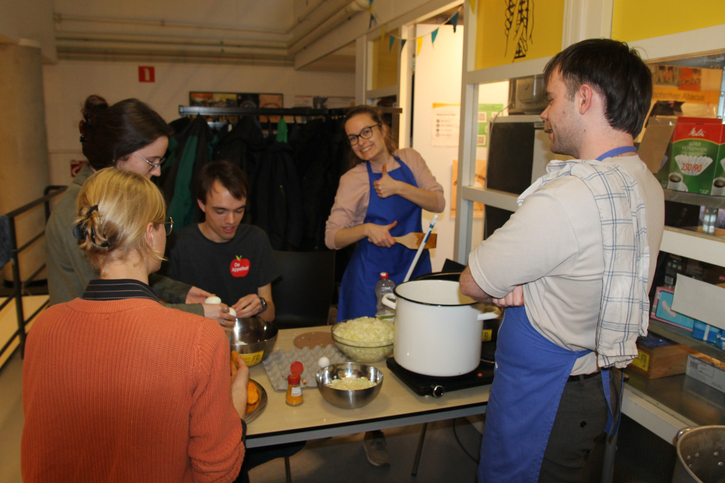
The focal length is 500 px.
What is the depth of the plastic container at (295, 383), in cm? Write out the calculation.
Endpoints: (295, 361), (294, 405)
Real span: about 13.4 cm
Span in pixels = sqrt((295 - 294)^2 + (405 - 361)^2) = 44 px
Distance = focal length * real span / span in pixels = 500 * 13.4 / 44 = 152.3 cm
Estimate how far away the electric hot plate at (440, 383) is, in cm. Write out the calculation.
Endpoints: (386, 365), (494, 369)
Real span: about 34.0 cm
Span in pixels = sqrt((494 - 386)^2 + (369 - 365)^2) = 108 px
Distance = focal length * real span / span in pixels = 500 * 34.0 / 108 = 157.4 cm
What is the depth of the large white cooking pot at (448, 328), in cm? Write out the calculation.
Endpoints: (395, 316), (499, 316)
Real span: about 31.8 cm
Span in pixels = 499 - 395 = 104 px
Distance = focal length * real span / span in pixels = 500 * 31.8 / 104 = 152.9 cm
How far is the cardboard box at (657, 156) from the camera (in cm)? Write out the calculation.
Endpoints: (675, 116), (664, 187)
Real span: about 22.6 cm
Span in pixels = sqrt((675 - 664)^2 + (187 - 116)^2) = 72 px
Distance = focal length * real span / span in pixels = 500 * 22.6 / 72 = 156.9 cm
